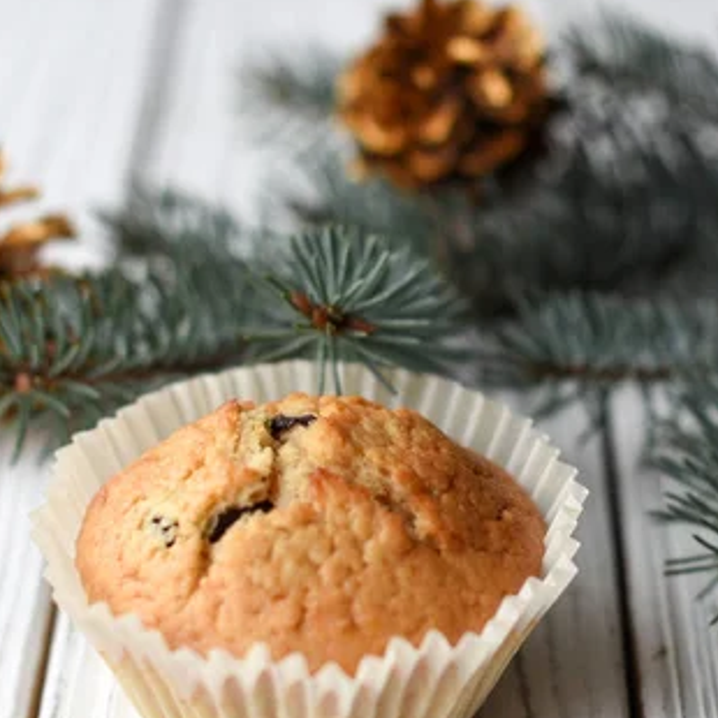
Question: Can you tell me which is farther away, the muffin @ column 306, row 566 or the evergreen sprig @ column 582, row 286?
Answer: The evergreen sprig

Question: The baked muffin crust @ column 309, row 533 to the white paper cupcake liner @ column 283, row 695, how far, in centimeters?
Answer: Approximately 2.2 cm

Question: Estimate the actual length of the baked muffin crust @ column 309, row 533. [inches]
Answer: Approximately 2.5 in

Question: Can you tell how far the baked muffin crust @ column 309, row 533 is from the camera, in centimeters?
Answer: Approximately 32.3 cm

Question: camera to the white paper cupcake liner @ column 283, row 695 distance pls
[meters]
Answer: Approximately 0.317 m

